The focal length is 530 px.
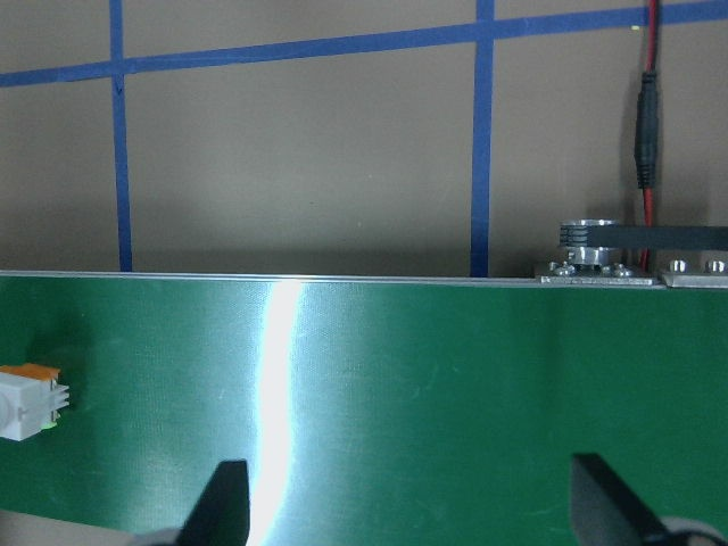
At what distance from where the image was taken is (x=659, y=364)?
0.722ft

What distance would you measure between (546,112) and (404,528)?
227mm

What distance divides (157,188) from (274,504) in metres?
0.215

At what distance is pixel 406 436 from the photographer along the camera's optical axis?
0.253 metres

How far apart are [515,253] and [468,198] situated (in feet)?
0.134

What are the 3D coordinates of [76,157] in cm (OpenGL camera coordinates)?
(-20.4, 8.0, -36.7)

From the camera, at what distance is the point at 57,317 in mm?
302

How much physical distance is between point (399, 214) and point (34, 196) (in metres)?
0.270

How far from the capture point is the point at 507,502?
9.55 inches

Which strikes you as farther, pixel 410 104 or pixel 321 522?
pixel 410 104

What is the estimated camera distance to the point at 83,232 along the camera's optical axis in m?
0.372

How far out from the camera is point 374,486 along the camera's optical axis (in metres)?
0.259

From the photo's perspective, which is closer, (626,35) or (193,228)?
(626,35)

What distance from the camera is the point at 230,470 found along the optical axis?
0.448ft

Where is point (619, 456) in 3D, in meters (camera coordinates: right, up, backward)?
(0.109, -0.080, -0.228)

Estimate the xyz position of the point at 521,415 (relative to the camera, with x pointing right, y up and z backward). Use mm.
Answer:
(69, -65, -238)

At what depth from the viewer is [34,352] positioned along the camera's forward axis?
1.012 feet

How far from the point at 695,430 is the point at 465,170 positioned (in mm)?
168

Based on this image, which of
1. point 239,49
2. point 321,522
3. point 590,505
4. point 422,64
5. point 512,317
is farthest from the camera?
point 239,49

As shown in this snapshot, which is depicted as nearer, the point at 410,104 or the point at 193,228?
the point at 410,104

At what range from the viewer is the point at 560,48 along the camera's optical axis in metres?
0.279

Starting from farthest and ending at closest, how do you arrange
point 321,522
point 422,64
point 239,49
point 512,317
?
point 239,49, point 422,64, point 321,522, point 512,317

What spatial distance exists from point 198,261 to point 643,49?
28.7 centimetres
